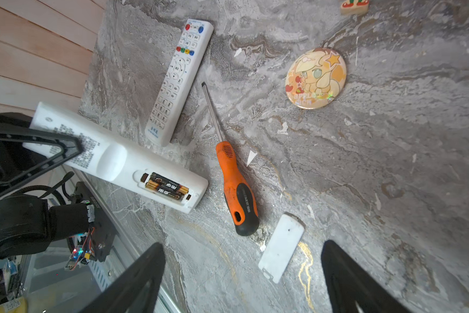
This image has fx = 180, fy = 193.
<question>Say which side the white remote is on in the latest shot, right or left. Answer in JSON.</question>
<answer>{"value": "left"}</answer>
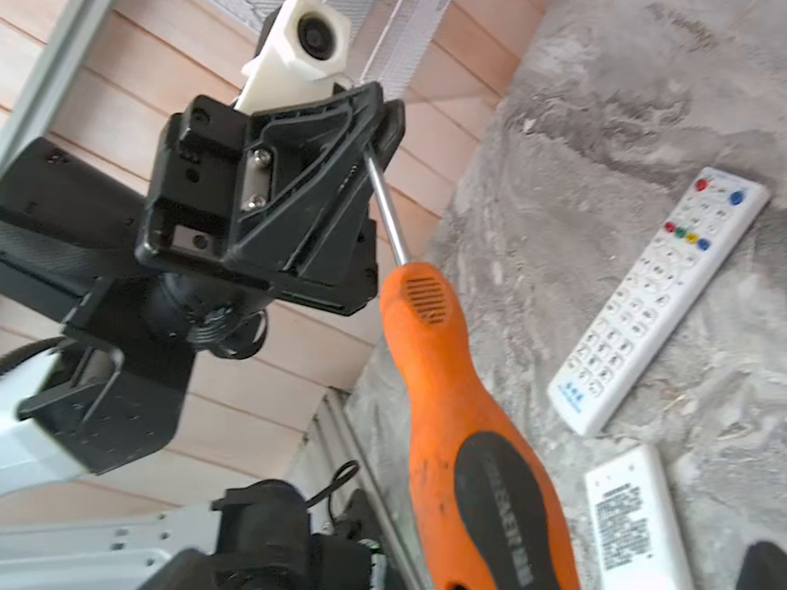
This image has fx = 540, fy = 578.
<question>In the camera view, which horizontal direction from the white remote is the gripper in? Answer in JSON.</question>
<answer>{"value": "left"}</answer>
